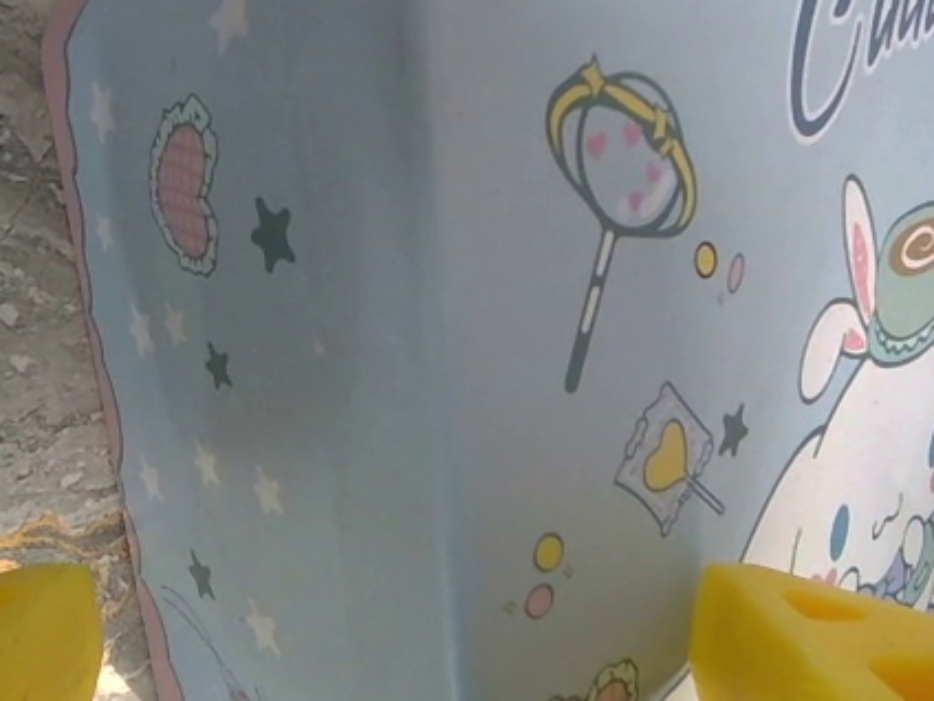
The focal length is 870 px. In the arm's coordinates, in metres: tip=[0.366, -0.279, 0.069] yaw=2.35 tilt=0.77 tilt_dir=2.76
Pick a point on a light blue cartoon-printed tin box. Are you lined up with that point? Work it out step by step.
Light blue cartoon-printed tin box: pixel (569, 208)
Spot straight below the gripper: (392, 613)
Error right in the image: about -0.002 m
Error up in the image: about 0.045 m
Image right, in the arm's axes = (cos(yaw), sin(yaw)) = (cos(2.35), sin(2.35)) = (-0.703, 0.711)
Image up, in the arm's axes = (-sin(yaw), cos(yaw)) = (-0.711, -0.703)
Move = error right * image right + error up * image up = -0.002 * (-0.703, 0.711) + 0.045 * (-0.711, -0.703) = (-0.031, -0.033) m
Target = tip + move = (0.366, -0.279) + (-0.031, -0.033) = (0.335, -0.312) m
Distance to move = sqrt((-0.031)^2 + (-0.033)^2) = 0.045 m
Lined up (within 0.02 m)? 0.045 >= 0.02, so no
